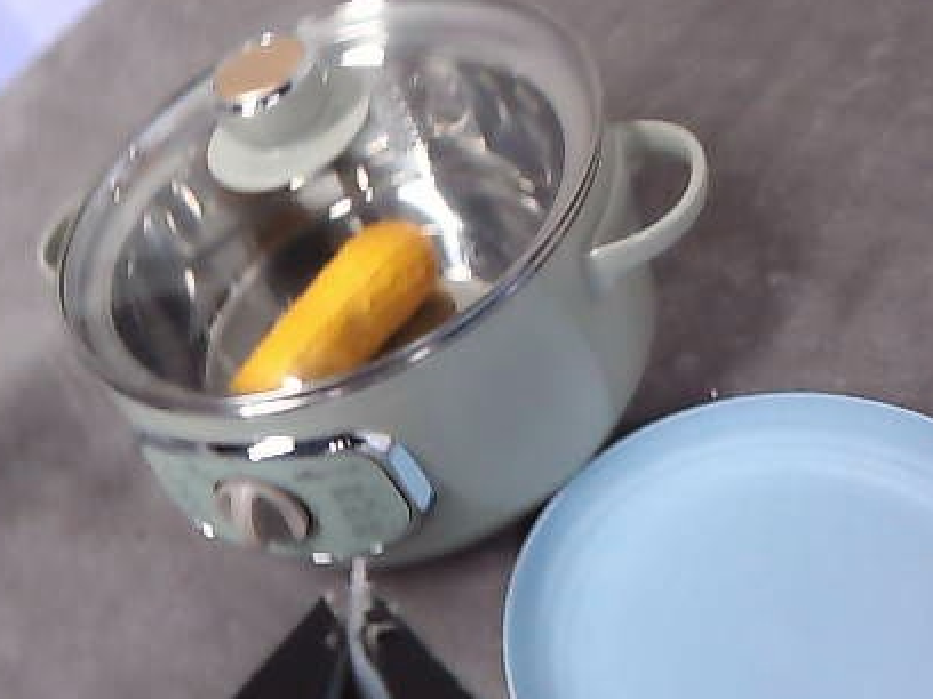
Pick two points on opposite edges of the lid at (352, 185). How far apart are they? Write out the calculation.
Actual span ≈ 23.4 cm
Edge pixels: (101, 374), (560, 30)
Apparent span = sqrt((560 - 101)^2 + (374 - 30)^2) = 574 px
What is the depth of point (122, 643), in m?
0.496
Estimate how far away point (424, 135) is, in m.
0.498
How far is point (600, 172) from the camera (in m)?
0.377
